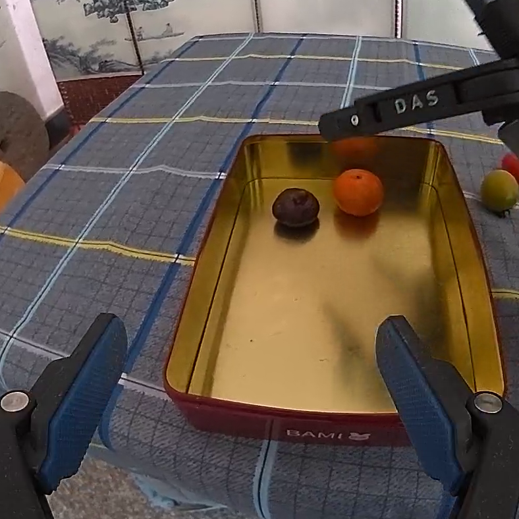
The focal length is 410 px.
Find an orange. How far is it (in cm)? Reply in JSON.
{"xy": [359, 191], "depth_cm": 31.0}
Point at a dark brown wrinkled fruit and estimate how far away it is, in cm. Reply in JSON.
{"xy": [297, 206], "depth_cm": 31.8}
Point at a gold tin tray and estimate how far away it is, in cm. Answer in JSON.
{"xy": [282, 313], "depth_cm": 26.9}
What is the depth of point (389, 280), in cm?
27.7
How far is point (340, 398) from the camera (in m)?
0.217
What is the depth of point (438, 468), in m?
0.065
